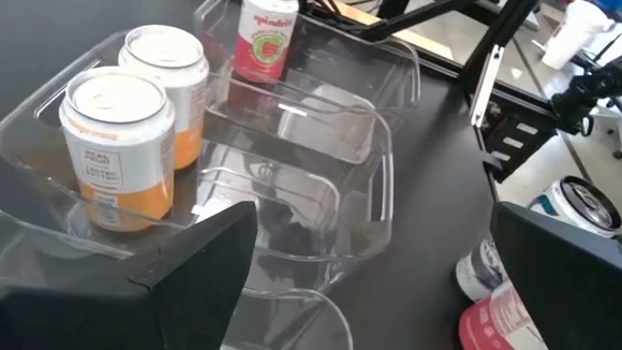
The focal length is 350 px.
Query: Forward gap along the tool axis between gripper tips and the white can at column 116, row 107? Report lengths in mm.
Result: 122 millimetres
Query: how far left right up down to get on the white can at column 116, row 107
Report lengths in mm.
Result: Left: 157 millimetres / up: 11 millimetres
